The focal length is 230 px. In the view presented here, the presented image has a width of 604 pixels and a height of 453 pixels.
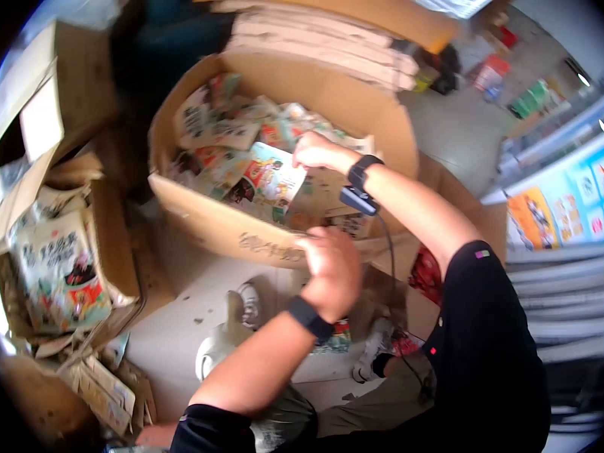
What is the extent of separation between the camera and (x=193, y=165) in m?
0.557

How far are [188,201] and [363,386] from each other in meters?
0.880

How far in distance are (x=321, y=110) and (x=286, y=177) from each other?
407mm

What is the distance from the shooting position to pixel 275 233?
16.04 inches

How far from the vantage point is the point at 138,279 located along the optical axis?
1.419 feet

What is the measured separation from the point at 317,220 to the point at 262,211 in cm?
19.9

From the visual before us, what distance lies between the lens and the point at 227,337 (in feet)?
0.945

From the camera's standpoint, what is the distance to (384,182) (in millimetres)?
303

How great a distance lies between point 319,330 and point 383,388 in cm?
44.6

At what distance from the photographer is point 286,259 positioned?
51.9cm

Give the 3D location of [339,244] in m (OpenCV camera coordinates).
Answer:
(0.050, 0.024, 0.309)

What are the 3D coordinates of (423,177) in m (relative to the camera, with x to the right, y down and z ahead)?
(0.465, -0.191, 0.789)

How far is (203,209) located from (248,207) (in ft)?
0.520

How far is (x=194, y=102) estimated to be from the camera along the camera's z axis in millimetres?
511

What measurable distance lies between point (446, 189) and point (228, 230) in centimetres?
76.0

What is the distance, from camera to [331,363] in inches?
30.21

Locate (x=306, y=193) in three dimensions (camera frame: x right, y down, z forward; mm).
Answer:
(12, -96, 671)

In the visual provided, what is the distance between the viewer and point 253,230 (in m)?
0.423
